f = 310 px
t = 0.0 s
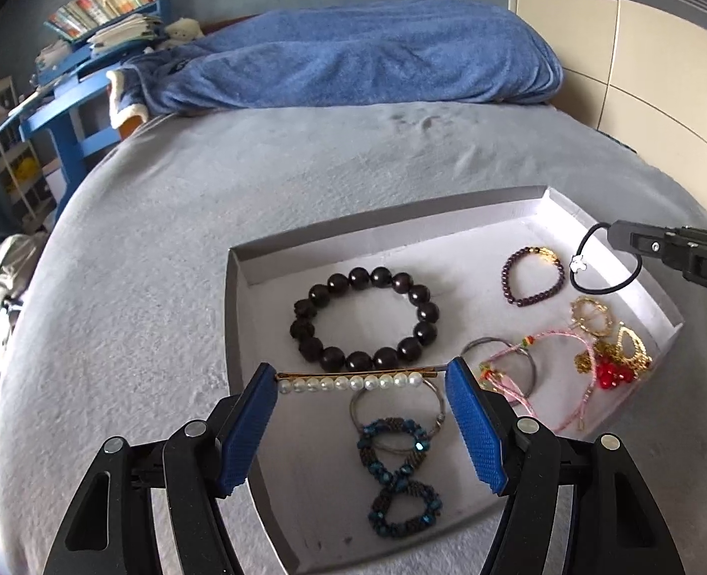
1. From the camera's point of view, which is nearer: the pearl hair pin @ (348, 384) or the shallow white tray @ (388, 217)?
pearl hair pin
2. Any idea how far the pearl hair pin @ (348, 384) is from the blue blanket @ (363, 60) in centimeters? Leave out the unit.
84.0
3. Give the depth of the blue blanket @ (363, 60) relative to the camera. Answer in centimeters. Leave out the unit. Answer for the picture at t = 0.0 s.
65.5
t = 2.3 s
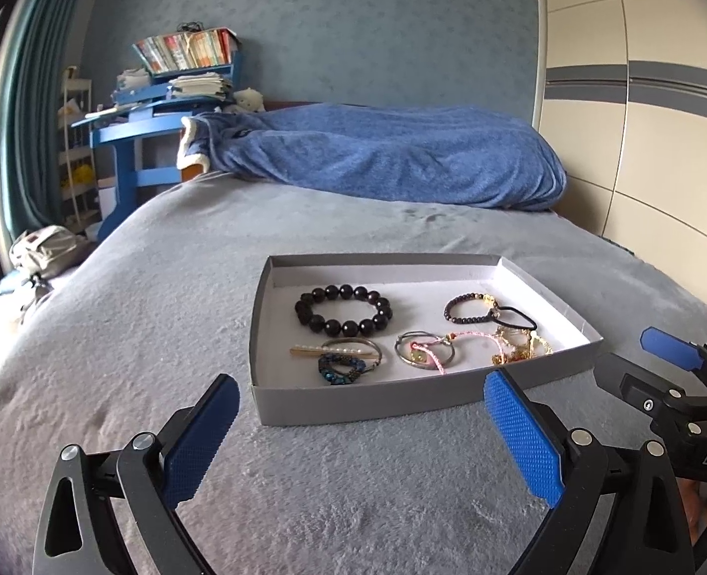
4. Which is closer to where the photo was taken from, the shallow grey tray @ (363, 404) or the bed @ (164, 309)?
shallow grey tray
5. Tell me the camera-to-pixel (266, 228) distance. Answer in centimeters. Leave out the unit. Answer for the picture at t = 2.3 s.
51.4
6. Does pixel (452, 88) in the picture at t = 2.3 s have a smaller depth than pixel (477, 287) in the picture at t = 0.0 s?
no
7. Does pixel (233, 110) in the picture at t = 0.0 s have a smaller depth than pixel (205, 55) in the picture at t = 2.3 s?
yes
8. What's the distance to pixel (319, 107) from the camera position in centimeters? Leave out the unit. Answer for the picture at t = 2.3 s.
111.4
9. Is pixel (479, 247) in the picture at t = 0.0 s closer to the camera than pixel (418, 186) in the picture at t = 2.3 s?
yes
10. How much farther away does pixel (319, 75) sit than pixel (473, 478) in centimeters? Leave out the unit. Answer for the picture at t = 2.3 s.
129.3
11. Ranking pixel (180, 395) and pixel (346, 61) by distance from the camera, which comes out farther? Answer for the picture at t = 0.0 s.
pixel (346, 61)
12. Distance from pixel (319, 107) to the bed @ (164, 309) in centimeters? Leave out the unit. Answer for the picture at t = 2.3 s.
114.4
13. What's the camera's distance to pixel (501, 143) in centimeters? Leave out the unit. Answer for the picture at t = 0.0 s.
44.6
